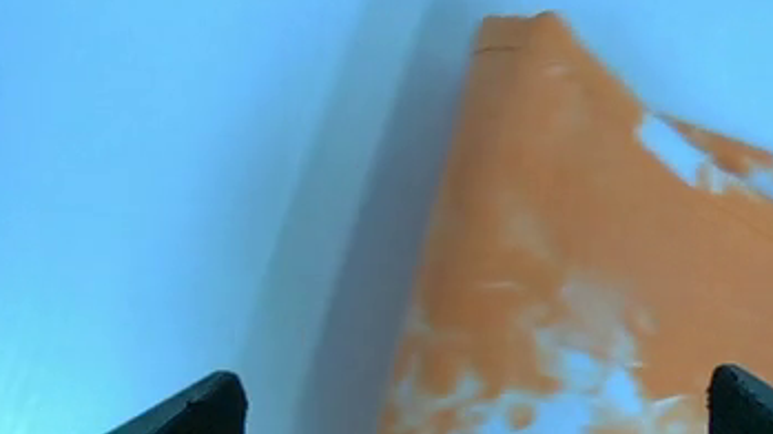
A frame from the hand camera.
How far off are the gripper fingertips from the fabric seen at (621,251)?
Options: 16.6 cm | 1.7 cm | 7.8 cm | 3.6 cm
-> 16.6 cm
